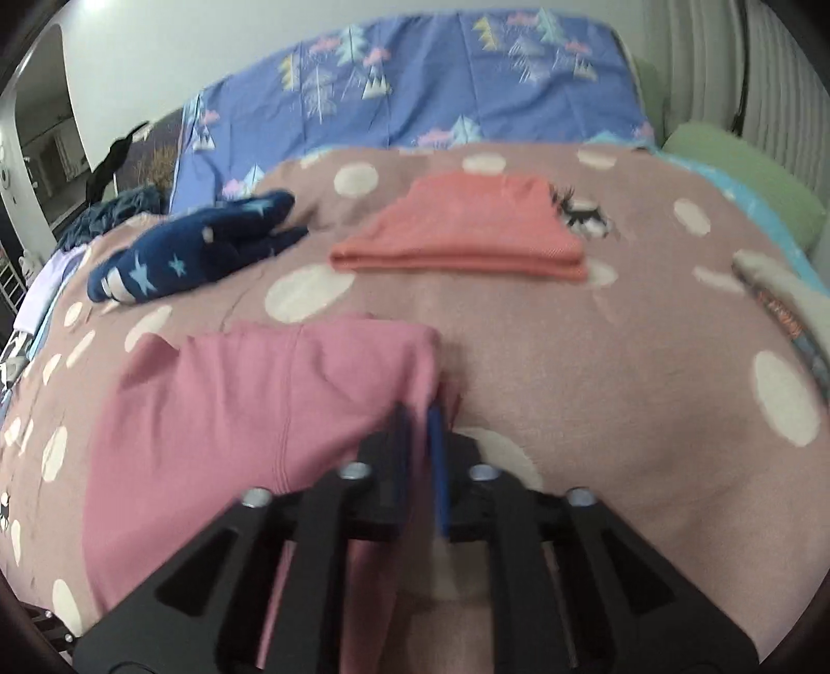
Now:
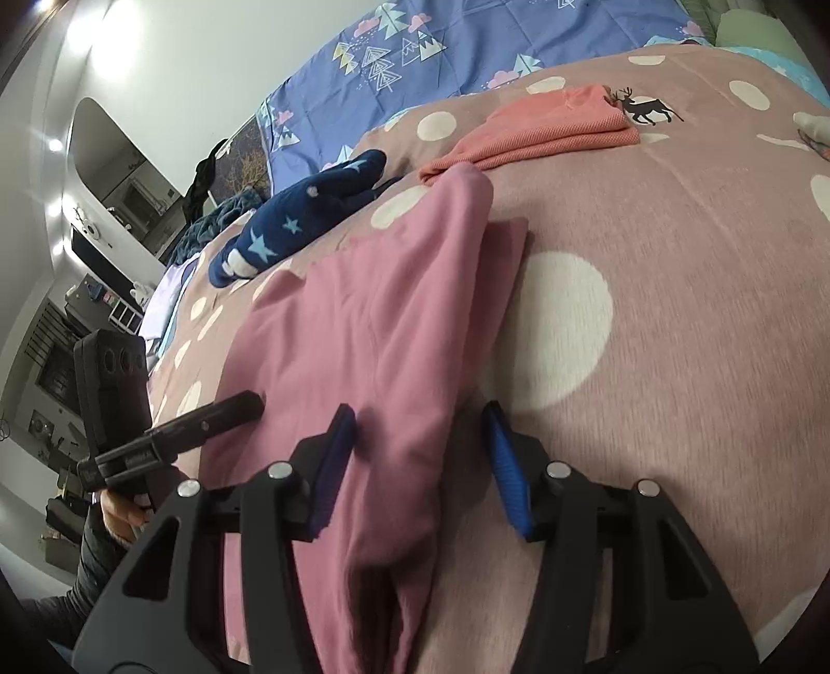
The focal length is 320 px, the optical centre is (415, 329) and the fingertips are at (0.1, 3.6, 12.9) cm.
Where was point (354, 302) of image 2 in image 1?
[242, 430]
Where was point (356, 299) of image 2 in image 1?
[245, 427]
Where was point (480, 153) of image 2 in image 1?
[405, 251]
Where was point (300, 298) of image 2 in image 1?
[173, 385]
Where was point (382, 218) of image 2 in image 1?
[278, 301]
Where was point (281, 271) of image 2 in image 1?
[154, 335]
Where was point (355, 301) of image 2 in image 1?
[243, 429]
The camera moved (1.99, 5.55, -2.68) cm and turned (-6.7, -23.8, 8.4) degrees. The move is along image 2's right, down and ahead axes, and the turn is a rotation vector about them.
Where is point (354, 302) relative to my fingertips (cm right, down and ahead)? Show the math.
Match in image 1: (242, 430)
Lens distortion: too large to triangulate
Estimated depth: about 17.9 cm
Right of the camera = (x - centre x) * depth / focal length = (354 - 415) * 17.9 / 320 = -3.4 cm
Down from the camera = (y - centre y) * depth / focal length = (302 - 329) * 17.9 / 320 = -1.5 cm
From the fingertips = (right, down, depth) - fingertips = (-3.4, -1.5, 17.9) - (0.1, 3.6, 12.9) = (-3.5, -5.1, 5.0) cm
Would the fingertips close on that exact spot? no
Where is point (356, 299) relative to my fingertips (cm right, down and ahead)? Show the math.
Match in image 1: (245, 427)
Lens distortion: too large to triangulate
Estimated depth: about 18.0 cm
Right of the camera = (x - centre x) * depth / focal length = (356 - 415) * 18.0 / 320 = -3.3 cm
Down from the camera = (y - centre y) * depth / focal length = (299 - 329) * 18.0 / 320 = -1.7 cm
From the fingertips = (right, down, depth) - fingertips = (-3.3, -1.7, 18.0) - (0.1, 3.6, 12.9) = (-3.4, -5.3, 5.1) cm
Would the fingertips close on that exact spot? no
